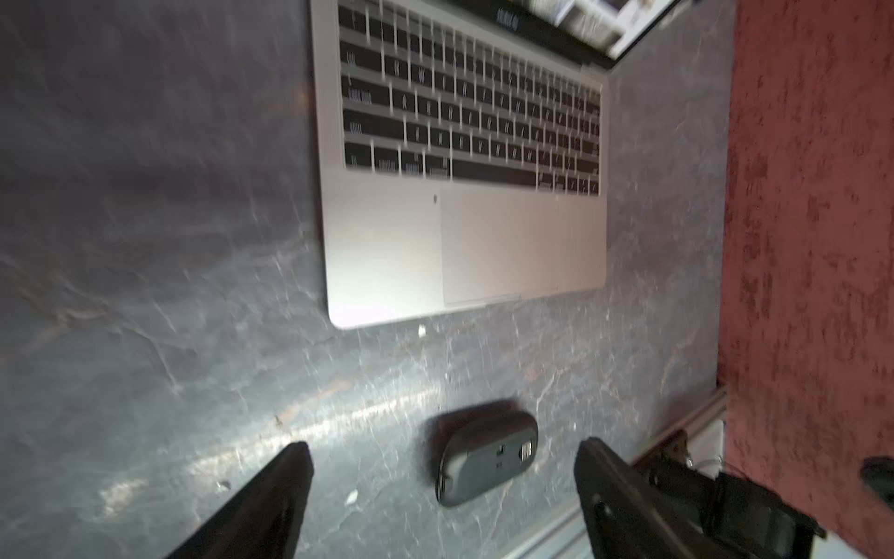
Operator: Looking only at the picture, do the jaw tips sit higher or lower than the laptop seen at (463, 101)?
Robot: lower
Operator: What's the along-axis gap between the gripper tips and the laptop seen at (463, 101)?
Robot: 20.8 cm
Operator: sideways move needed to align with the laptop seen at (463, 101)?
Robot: 1.5 cm to the right
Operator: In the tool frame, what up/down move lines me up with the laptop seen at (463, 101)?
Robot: 9.2 cm up
